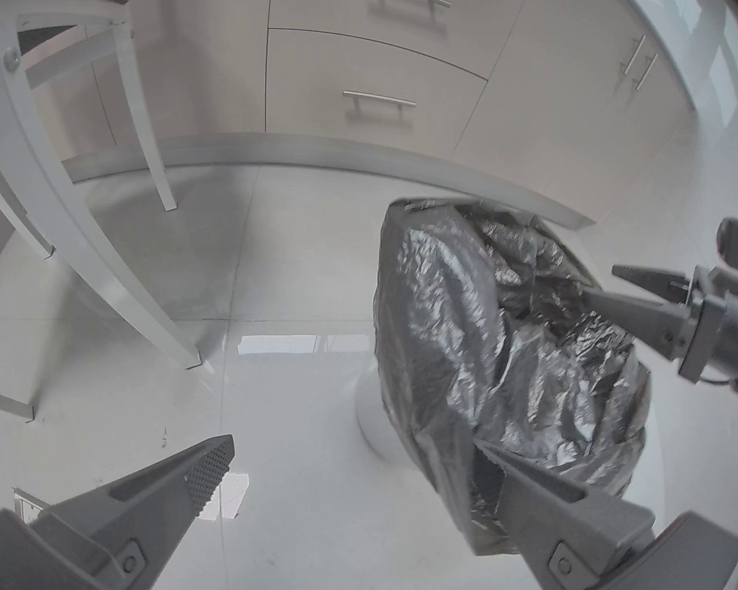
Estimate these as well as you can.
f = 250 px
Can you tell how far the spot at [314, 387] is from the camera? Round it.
33 centimetres
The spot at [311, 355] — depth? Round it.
35 centimetres
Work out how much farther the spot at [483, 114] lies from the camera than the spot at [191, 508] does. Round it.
45 centimetres
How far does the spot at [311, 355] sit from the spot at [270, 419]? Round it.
11 centimetres
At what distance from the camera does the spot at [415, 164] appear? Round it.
67 centimetres
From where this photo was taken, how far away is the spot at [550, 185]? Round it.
68 centimetres
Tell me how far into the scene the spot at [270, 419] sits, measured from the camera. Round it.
28 centimetres
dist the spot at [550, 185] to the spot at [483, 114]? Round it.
37 centimetres
